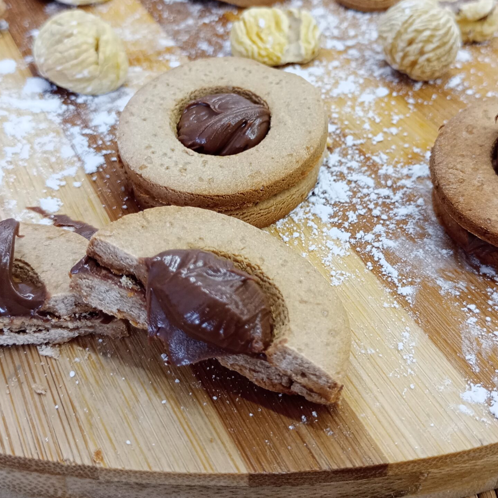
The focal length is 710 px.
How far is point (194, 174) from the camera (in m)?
0.185
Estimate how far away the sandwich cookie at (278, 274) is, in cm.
13.9
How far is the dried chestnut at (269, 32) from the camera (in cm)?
22.6
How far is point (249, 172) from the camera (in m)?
0.185
